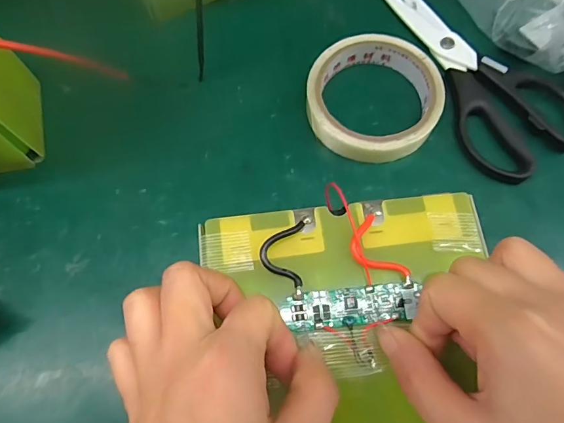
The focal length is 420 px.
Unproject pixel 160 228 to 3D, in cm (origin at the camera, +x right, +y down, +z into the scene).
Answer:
(-8.3, 1.2, 28.6)

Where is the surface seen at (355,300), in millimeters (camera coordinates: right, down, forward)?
(34, 42, 191)

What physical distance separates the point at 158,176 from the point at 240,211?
2.59 inches

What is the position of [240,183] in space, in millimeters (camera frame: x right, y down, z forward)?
(-29, -20, 295)

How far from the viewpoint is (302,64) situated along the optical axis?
1.057 feet

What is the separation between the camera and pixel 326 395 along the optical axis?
156 mm

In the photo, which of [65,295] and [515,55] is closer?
[65,295]

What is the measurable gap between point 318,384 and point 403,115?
224 millimetres

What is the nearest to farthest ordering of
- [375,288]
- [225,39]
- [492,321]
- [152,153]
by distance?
[492,321], [375,288], [152,153], [225,39]

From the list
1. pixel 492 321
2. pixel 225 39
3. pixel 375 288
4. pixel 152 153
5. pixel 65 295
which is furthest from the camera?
pixel 225 39

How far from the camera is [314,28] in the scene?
0.333 m

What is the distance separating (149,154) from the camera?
306 millimetres

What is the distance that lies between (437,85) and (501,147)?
0.214ft

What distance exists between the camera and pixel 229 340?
0.148 meters

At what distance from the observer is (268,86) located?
319 millimetres

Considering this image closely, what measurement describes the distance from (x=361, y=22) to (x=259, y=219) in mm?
213

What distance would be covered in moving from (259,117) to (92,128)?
125 millimetres

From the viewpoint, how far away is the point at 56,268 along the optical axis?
0.279 metres

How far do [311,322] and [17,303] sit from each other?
20.5 centimetres

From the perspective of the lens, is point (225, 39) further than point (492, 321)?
Yes

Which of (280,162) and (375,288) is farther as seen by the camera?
(280,162)

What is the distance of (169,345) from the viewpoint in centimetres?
15.4

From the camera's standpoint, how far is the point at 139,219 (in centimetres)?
28.8
